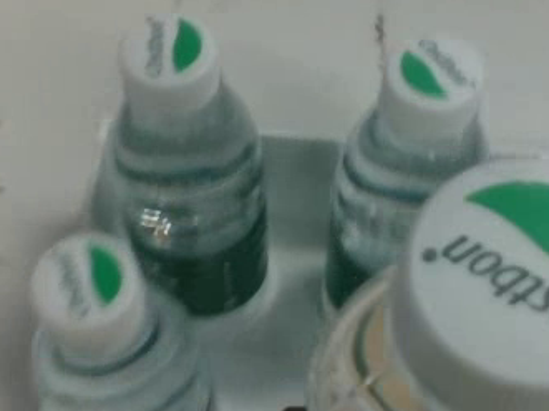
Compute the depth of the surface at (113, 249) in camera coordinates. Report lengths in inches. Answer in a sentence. It's roughly 11.3 inches from the lens.
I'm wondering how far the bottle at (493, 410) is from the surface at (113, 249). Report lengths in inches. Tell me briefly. roughly 7.2 inches
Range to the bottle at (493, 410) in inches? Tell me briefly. Roughly 4.7 inches.
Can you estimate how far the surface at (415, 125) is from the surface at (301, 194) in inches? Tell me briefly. 6.4 inches or so.
